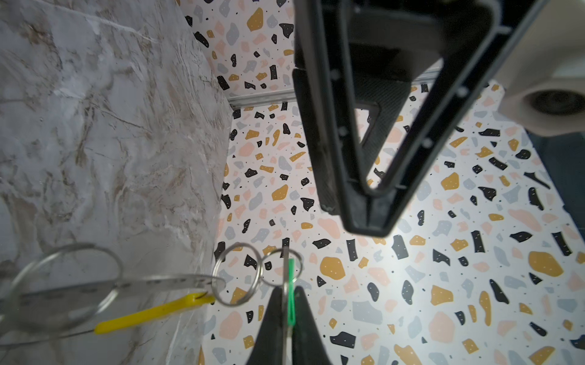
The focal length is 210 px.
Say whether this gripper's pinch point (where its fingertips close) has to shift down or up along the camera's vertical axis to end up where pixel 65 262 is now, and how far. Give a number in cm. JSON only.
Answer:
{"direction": "down", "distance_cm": 3.8}

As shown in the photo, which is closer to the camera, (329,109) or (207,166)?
(329,109)

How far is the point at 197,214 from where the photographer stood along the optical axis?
0.509m

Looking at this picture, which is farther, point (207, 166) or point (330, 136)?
point (207, 166)

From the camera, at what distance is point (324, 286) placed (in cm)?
53.9

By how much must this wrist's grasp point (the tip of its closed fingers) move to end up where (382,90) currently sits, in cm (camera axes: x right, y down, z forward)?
(5.3, -9.7, 1.8)

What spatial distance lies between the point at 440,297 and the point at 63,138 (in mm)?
757

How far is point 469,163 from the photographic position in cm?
61.9

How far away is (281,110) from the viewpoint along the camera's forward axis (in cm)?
79.5

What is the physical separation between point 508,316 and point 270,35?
3.001 feet

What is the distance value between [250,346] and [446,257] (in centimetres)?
54.1

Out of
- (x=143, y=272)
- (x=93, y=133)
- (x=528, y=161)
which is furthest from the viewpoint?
(x=528, y=161)

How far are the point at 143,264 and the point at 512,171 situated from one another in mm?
939

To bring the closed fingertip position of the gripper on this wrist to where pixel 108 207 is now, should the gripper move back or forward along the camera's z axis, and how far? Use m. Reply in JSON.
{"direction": "forward", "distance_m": 0.196}

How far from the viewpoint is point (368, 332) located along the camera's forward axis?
1.600ft

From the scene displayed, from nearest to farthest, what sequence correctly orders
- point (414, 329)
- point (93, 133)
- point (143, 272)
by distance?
1. point (93, 133)
2. point (143, 272)
3. point (414, 329)

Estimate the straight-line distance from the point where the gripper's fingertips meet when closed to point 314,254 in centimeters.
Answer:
50.5

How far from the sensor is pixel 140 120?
35.6 centimetres

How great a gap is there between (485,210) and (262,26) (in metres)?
0.799

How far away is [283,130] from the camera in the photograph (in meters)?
0.756

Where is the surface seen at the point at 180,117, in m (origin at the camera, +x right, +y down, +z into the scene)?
(-0.244, -0.134, 0.467)

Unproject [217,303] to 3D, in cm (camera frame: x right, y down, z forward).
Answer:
(-18.9, 31.1, 55.3)

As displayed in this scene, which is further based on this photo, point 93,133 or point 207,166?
point 207,166

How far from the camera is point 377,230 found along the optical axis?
0.214 feet

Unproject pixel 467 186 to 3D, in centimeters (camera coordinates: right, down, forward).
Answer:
(52.4, 1.7, 59.5)

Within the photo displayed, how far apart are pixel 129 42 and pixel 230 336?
62.4 centimetres

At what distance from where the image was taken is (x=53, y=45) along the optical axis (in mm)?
240
